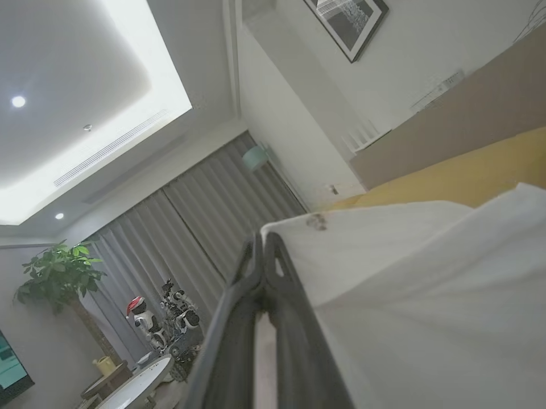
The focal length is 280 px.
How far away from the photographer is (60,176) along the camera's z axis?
9.392ft

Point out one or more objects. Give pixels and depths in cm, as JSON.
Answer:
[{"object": "glowing cove strip", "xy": [162, 79], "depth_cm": 267.7}]

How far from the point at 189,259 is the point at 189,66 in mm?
2285

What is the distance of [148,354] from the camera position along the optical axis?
304.8 centimetres

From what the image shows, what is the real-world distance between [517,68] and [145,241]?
376.9cm

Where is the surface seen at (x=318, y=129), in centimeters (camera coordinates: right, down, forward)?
(32.4, -53.8, 205.0)

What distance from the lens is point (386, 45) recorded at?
4.839 ft

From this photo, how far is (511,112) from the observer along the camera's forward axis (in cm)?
86.0

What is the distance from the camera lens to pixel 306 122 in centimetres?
216.0

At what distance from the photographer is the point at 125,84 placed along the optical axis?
96.49 inches

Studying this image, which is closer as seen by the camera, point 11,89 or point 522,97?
point 522,97

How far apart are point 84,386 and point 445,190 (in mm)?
3326

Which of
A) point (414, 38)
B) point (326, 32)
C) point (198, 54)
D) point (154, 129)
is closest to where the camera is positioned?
point (414, 38)

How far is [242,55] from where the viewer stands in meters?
2.413

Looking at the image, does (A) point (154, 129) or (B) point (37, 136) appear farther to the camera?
(A) point (154, 129)

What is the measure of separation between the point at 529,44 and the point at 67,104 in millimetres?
2831

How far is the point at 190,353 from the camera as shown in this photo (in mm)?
2876

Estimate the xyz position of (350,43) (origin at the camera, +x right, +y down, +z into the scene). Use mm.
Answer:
(442, -922, 1633)
